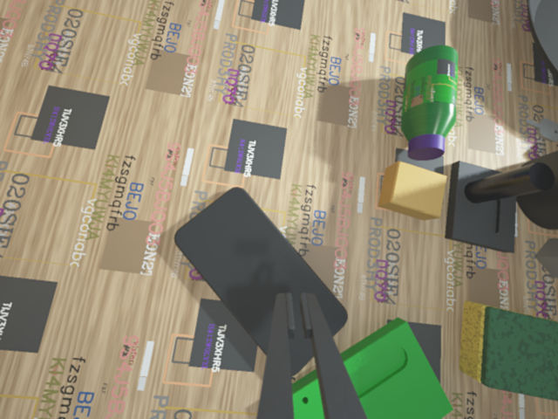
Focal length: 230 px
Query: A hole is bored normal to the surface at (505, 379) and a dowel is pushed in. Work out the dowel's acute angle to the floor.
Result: around 90 deg
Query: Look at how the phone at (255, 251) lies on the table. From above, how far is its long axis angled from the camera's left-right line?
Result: around 49 deg
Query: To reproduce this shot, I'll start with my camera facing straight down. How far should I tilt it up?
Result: around 11 deg
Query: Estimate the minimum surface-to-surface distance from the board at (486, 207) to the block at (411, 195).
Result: around 2.3 centimetres
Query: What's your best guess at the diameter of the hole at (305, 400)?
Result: around 0.5 centimetres
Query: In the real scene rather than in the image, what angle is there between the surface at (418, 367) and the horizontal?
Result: around 0 deg
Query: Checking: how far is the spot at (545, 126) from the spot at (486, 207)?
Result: around 13.8 centimetres
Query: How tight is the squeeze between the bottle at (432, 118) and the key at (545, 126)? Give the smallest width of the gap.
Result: around 11.4 centimetres
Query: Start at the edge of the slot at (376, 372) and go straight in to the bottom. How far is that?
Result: around 0.4 centimetres
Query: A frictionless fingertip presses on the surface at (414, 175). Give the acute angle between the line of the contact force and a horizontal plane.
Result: around 90 deg
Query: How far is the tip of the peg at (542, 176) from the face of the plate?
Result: around 5.7 centimetres
